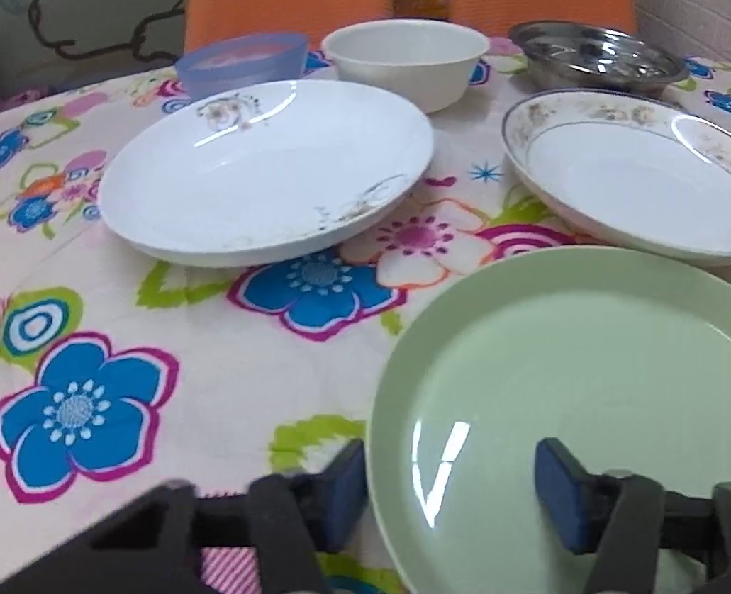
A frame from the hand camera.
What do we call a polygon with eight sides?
An octagon
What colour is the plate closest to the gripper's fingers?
Light green
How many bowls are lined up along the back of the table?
Three
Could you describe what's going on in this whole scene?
A table covered with a bright floral cloth is set with several empty-looking plates and a row of bowls behind them. Dark gripper fingers reach in from the bottom, close to the nearest plate. Orange chair backs can be seen behind the table.
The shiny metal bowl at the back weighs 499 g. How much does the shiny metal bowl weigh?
499 g
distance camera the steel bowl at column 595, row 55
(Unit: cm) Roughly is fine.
38 cm
